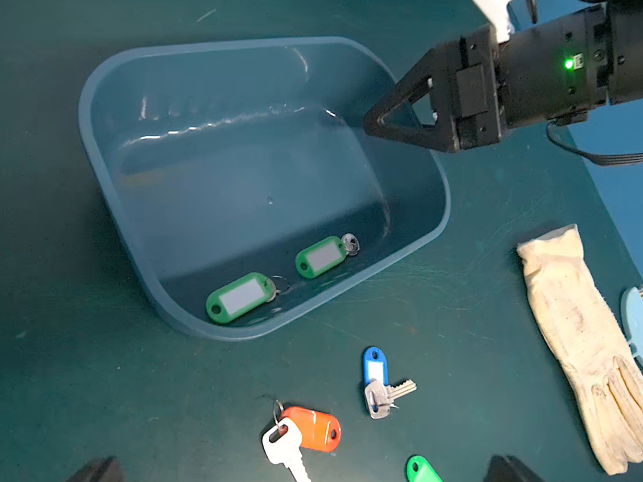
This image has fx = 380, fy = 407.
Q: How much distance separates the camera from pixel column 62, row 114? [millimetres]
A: 235mm.
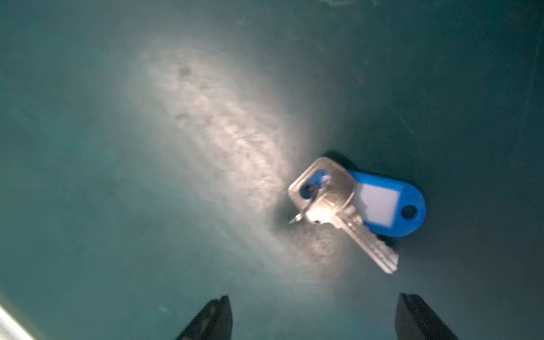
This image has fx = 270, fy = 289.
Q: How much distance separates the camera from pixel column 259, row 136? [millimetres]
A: 112mm.
